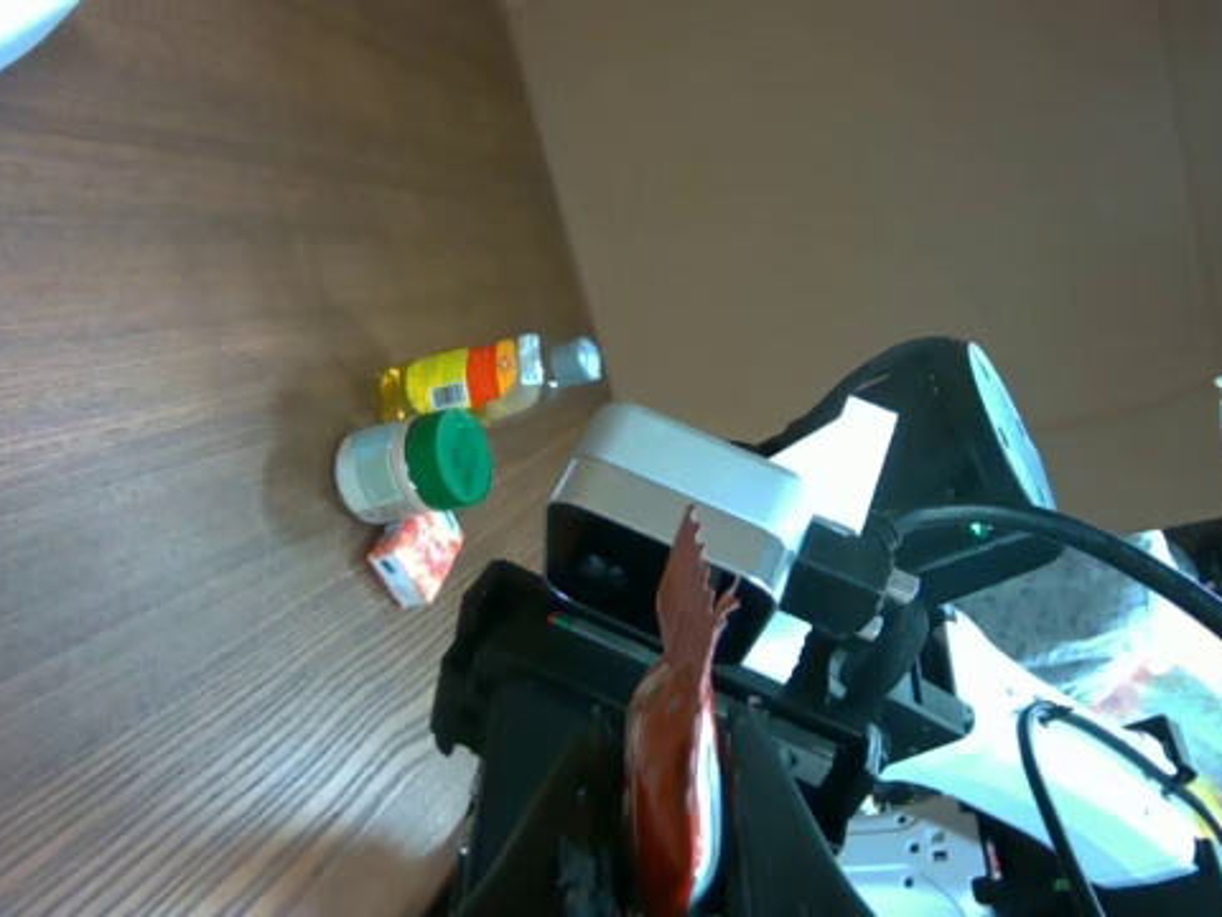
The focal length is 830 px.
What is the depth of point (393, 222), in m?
0.655
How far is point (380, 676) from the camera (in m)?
0.546
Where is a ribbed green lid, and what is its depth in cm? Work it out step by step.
Pixel: (446, 444)
Edges: (448, 413), (448, 508)
Span in the image = 508 - 413 = 95 px
Real span ≈ 6.1 cm
Distance from the camera = focal length · real span / span in the image = 830 · 6.1 / 95 = 53.3 cm
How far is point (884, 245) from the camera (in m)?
0.900
